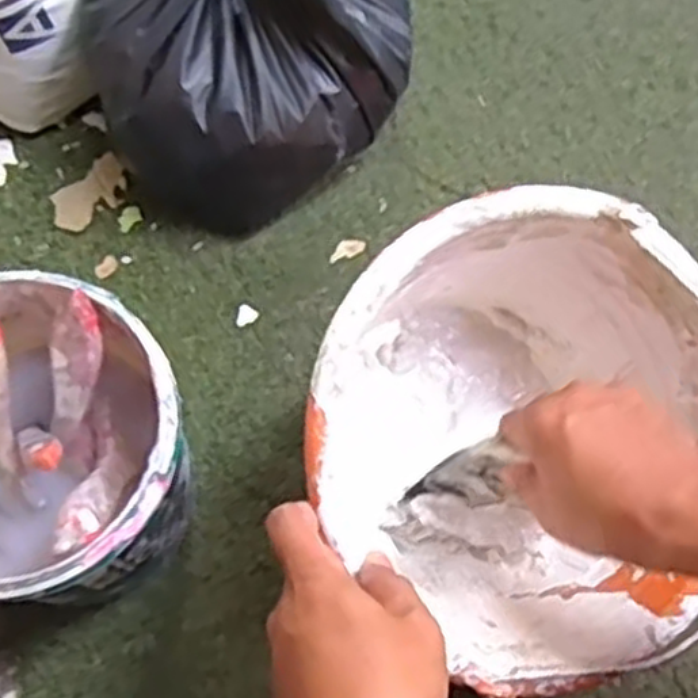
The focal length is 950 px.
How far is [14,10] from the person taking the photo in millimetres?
603

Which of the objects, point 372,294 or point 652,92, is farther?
point 652,92

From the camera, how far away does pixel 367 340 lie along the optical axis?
1.964ft

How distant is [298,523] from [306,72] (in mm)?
335

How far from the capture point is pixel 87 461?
0.548 meters

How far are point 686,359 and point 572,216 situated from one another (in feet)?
0.381

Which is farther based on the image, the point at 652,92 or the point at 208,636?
the point at 652,92

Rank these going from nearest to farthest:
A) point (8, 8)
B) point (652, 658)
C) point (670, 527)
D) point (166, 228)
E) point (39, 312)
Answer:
point (670, 527) → point (652, 658) → point (39, 312) → point (8, 8) → point (166, 228)

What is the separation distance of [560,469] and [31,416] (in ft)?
1.000

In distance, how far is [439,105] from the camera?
73.4 cm

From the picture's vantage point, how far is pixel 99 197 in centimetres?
70.0

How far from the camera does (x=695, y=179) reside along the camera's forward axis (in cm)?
69.3

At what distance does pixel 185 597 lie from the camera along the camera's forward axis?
1.983 feet

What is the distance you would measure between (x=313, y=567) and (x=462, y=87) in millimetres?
468

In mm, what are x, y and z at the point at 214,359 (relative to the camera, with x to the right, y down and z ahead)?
(-93, 8, 660)

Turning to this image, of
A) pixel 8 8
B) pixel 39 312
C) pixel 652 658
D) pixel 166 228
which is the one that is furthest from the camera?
pixel 166 228

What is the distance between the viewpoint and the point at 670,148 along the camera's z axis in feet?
2.347

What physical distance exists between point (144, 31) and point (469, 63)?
0.268 metres

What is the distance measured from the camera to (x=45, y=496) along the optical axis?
1.828 ft

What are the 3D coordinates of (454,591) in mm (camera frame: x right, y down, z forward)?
(61, 139, 540)

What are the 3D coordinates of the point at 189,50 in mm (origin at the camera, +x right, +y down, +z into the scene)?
(-100, -188, 605)

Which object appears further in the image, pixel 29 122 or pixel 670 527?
pixel 29 122

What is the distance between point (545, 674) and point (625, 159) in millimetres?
413
